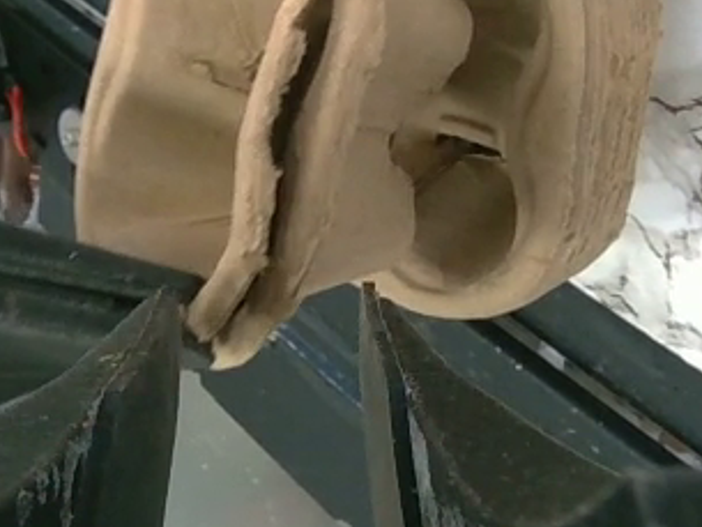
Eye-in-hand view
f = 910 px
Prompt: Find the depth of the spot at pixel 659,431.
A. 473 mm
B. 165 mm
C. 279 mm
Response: C

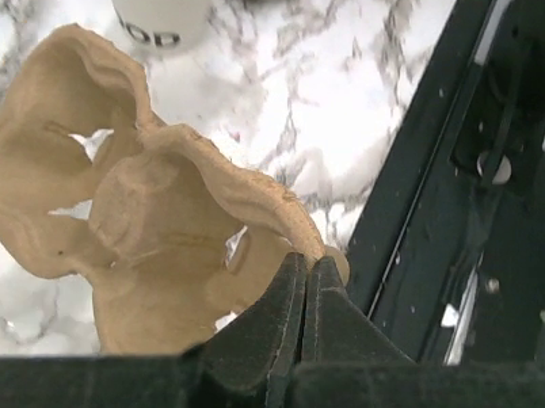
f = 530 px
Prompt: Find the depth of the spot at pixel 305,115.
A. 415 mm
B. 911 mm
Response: A

